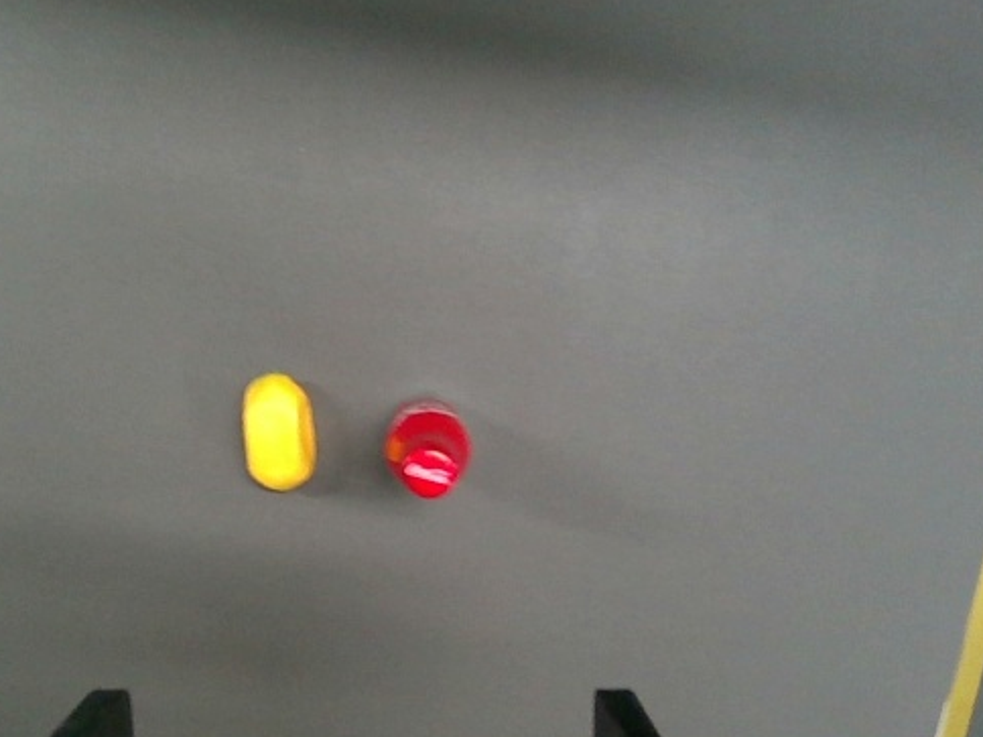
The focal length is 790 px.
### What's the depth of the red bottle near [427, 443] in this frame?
40.2 centimetres

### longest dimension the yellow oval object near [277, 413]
8.2 centimetres

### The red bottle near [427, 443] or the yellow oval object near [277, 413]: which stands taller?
the red bottle

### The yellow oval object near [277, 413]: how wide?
4.7 centimetres

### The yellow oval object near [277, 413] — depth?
53.0 centimetres

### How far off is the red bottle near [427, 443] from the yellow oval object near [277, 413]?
16.3 centimetres

